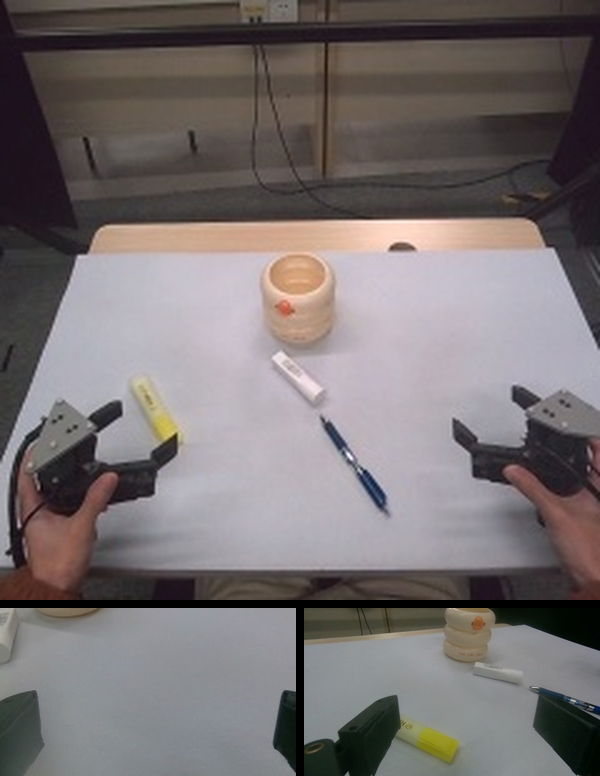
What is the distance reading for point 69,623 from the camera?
0.993 feet

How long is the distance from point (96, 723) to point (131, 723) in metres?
0.03

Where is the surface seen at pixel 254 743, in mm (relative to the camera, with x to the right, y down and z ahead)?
(71, 35, 180)

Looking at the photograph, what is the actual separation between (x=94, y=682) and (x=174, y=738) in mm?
86

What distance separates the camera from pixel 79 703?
20.4cm

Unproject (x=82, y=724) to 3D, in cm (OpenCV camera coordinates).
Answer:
(-4.7, 2.4, 18.9)

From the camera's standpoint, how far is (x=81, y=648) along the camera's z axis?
26.4 cm

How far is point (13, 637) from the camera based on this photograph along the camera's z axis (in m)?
0.26

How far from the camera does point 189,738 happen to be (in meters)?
0.18

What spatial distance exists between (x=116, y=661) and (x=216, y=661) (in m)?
0.09

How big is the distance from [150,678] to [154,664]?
2.2 cm

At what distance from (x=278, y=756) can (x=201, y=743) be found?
4.8 cm

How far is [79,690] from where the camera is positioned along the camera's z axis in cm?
21.6

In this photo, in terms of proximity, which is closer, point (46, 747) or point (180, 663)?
point (46, 747)

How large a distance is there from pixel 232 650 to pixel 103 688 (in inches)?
5.29

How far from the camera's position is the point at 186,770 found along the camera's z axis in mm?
164

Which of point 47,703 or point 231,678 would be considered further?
point 231,678

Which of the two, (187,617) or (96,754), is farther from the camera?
(187,617)

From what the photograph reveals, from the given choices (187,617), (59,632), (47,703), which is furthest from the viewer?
(187,617)

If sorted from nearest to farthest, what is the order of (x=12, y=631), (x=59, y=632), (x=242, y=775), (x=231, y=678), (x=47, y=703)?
1. (x=242, y=775)
2. (x=47, y=703)
3. (x=231, y=678)
4. (x=12, y=631)
5. (x=59, y=632)

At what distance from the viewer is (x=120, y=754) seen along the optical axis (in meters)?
0.17

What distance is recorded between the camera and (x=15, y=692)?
21.2 cm

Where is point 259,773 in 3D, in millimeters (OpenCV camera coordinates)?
(67, 49, 164)
